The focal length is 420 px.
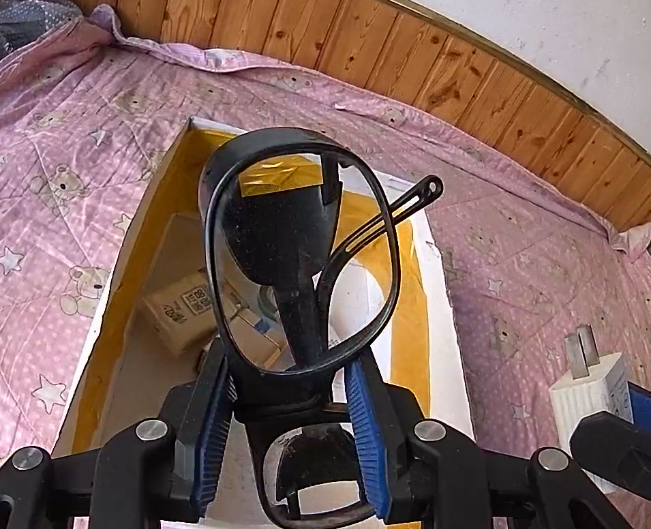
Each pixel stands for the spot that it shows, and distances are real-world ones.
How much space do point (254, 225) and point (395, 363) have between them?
0.277m

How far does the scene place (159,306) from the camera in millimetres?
314

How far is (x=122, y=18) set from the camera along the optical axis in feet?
1.867

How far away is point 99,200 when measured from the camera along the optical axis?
1.258 ft

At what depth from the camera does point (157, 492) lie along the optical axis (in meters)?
0.067

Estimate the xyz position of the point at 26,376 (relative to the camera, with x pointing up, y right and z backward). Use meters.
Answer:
(-0.090, -0.226, -0.253)

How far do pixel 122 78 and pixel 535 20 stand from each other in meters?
0.674

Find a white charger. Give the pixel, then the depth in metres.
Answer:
(586,384), 0.109 metres

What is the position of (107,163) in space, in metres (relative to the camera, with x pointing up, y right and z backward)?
(0.110, -0.241, -0.411)

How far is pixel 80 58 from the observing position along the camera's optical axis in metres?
0.495

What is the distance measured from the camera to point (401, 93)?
2.230 feet

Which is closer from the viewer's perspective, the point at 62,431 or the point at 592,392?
the point at 592,392

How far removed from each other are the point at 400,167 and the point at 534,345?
1.113 ft

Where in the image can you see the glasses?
[300,258]

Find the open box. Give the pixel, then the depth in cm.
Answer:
(440, 326), 29.4 cm

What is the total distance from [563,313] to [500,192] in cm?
27.6

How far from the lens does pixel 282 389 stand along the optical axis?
0.358 ft

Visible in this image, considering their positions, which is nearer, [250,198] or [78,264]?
[250,198]

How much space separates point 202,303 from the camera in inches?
13.07
